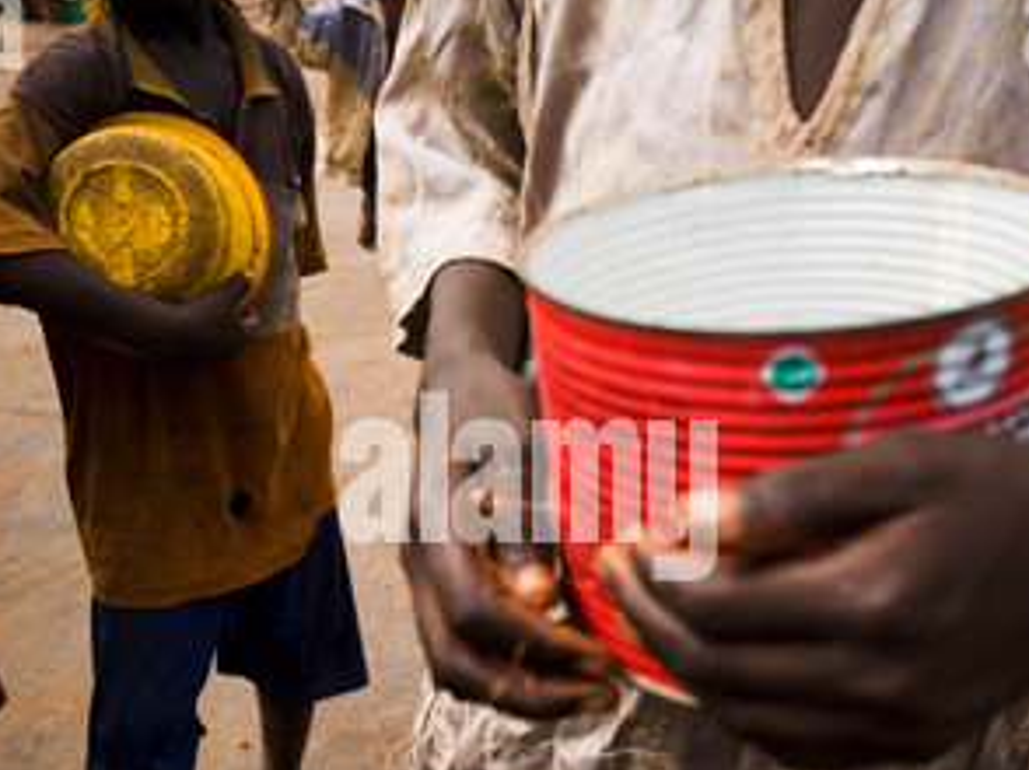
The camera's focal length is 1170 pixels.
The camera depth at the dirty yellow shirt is 0.889 m.
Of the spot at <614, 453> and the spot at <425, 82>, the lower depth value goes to the spot at <614, 453>.
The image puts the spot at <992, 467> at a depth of 0.371 m.
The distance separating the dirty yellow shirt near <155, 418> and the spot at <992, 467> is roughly 0.675 m.
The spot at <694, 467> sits 0.395 m from the camera.
